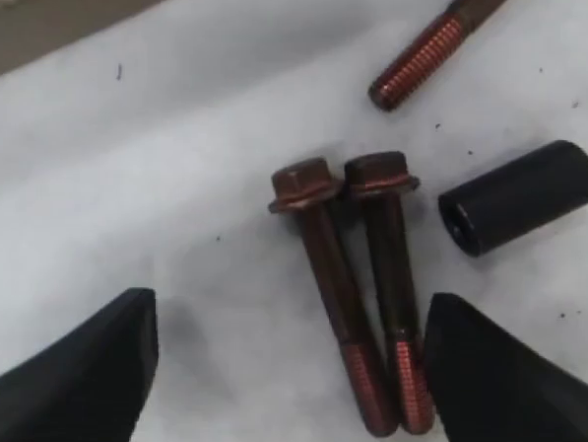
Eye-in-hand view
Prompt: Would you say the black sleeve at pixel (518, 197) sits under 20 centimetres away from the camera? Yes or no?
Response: yes

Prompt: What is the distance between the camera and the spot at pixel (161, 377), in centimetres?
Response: 13.5 centimetres, roughly.

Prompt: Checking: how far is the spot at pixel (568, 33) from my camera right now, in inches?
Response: Approximately 5.1 inches.

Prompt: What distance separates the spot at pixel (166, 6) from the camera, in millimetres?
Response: Roughly 125 millimetres from the viewpoint.

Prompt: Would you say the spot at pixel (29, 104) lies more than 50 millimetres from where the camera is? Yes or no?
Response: yes

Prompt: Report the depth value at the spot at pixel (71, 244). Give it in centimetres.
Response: Roughly 13.1 centimetres from the viewpoint.

